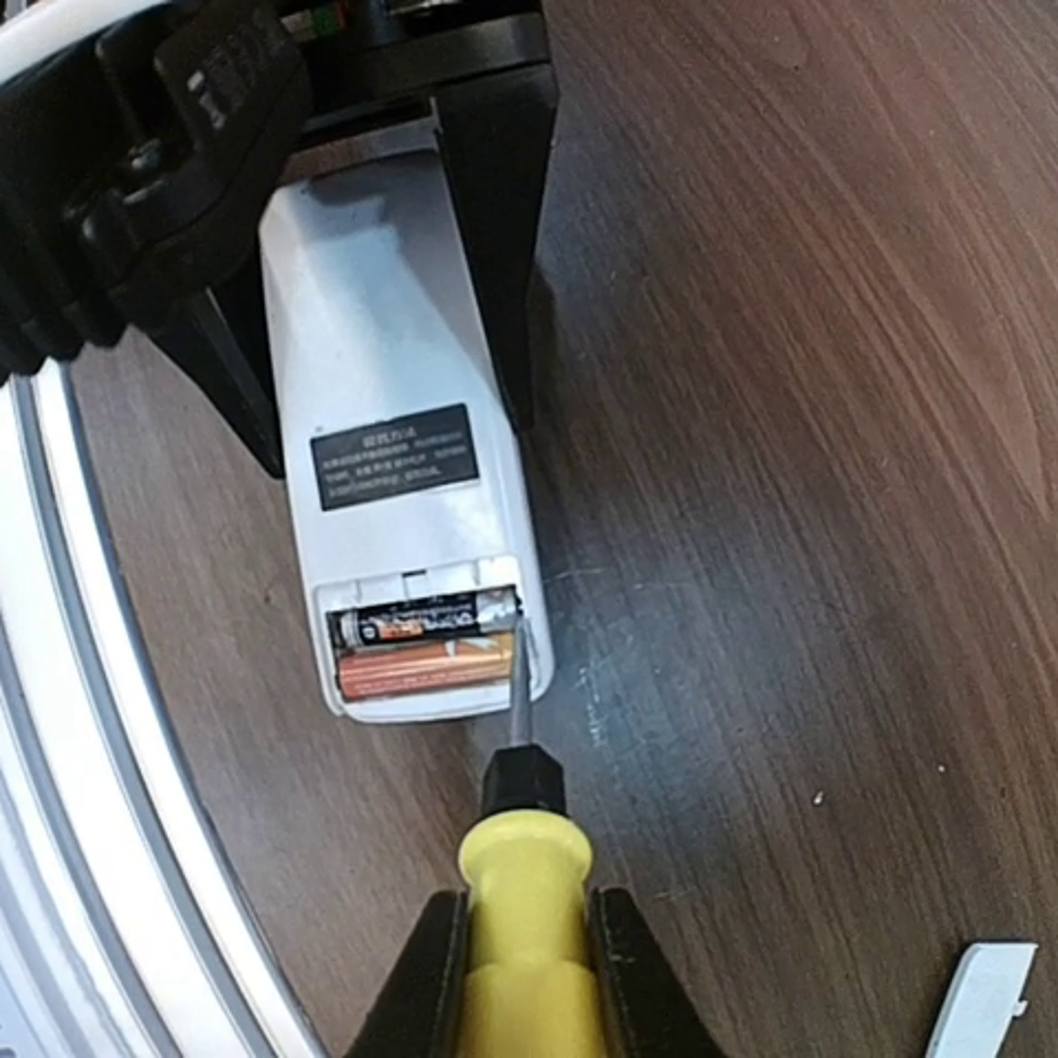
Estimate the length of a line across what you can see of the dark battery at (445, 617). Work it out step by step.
Real span ~ 4.2 cm
Endpoints: (334, 634), (517, 607)
Span in pixels = sqrt((517 - 334)**2 + (634 - 607)**2) = 185 px
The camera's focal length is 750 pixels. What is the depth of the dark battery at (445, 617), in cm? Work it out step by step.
Distance = focal length * real span / span in pixels = 750 * 4.2 / 185 = 17.0 cm
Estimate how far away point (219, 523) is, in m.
0.190
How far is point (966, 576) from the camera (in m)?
0.199
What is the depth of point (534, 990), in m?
0.067
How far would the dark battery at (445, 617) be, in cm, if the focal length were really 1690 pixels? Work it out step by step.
Distance = focal length * real span / span in pixels = 1690 * 4.2 / 185 = 38.4 cm
